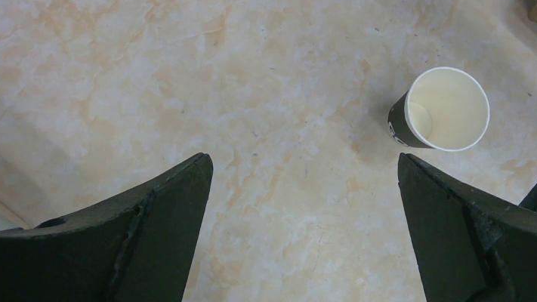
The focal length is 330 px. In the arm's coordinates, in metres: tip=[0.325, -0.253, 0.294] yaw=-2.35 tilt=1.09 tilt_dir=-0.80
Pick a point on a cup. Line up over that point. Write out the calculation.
Cup: at (439, 115)
Going straight down, the gripper lands at: (294, 182)
Gap right in the picture ≈ 0.188 m
Gap up in the picture ≈ 0.086 m
Picture right, in the arm's axes = (cos(yaw), sin(yaw)) = (cos(-2.35), sin(-2.35)) = (-0.703, -0.711)
Picture up, in the arm's axes = (-sin(yaw), cos(yaw)) = (0.711, -0.703)
Move = gap right × picture right + gap up × picture up = 0.188 × (-0.703, -0.711) + 0.086 × (0.711, -0.703) = (-0.071, -0.194) m
Target = tip + move = (0.325, -0.253) + (-0.071, -0.194) = (0.254, -0.447) m
Distance to move = √((-0.071)² + (-0.194)²) = 0.207 m
Already lined up (within 0.02 m)? 0.207 ≥ 0.02, so no
